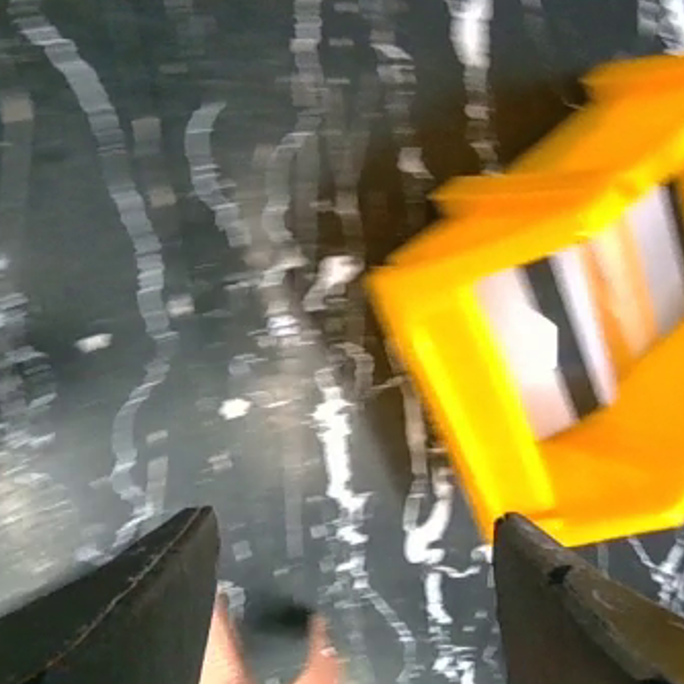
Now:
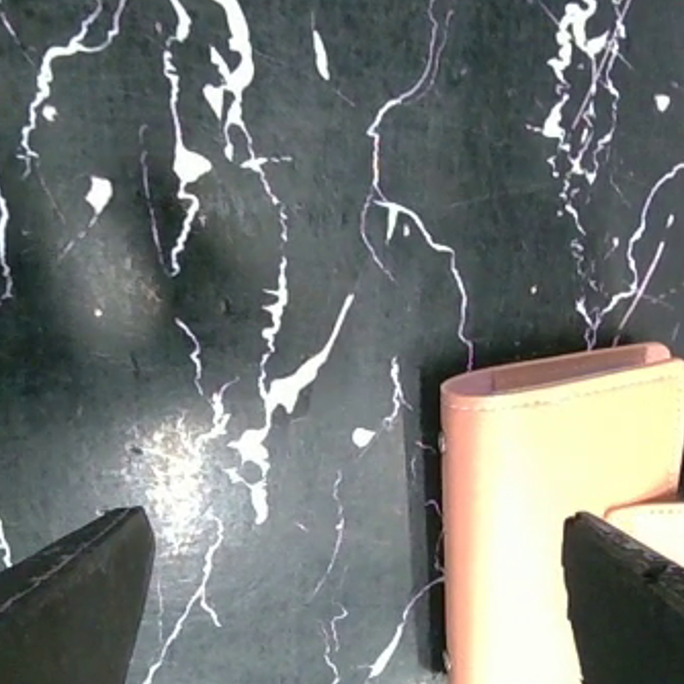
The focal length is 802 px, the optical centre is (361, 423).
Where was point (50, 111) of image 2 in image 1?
out of view
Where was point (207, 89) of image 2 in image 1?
out of view
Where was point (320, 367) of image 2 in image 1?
out of view
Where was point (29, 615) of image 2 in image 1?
on the gripper
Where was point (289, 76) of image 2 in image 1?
out of view
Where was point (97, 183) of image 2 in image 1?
out of view
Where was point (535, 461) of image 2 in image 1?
out of view
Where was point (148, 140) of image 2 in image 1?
out of view
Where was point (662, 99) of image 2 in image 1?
[87, 342]
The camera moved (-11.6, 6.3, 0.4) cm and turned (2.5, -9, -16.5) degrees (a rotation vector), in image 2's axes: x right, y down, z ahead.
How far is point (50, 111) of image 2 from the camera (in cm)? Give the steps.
In image 1: out of view, so can't triangulate
Estimated depth ≈ 16.4 cm
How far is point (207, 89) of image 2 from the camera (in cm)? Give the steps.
In image 1: out of view, so can't triangulate
Estimated depth ≈ 17.5 cm
